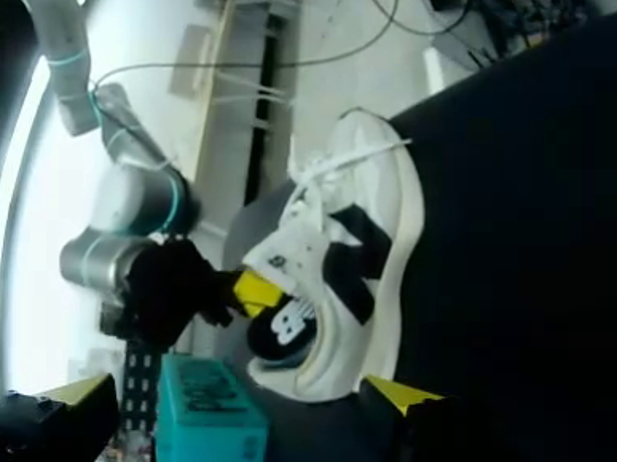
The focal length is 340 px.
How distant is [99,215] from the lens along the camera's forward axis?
0.424 meters

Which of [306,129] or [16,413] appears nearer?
[16,413]

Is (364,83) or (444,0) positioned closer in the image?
(444,0)

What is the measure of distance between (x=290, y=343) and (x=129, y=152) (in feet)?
1.473

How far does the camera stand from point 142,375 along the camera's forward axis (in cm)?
240.5

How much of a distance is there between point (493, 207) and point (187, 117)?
348.4 centimetres

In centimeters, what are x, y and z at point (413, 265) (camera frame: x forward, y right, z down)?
(29.3, 9.6, 2.9)

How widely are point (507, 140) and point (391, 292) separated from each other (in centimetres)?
16.3

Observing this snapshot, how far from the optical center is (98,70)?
2.793 meters

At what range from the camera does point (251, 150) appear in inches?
135.29

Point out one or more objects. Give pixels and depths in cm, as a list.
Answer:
- shoebox (204, 445): 42.4 cm
- sneaker (343, 277): 27.6 cm

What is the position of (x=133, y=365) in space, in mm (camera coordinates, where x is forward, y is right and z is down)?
(2383, -1438, 1138)

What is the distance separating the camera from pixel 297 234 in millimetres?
284

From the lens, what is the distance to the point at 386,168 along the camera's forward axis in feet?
0.954

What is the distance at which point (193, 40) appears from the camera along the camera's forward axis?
3290 millimetres

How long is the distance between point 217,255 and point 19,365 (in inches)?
93.41

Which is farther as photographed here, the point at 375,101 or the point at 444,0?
the point at 375,101

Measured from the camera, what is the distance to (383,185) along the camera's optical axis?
0.288 metres
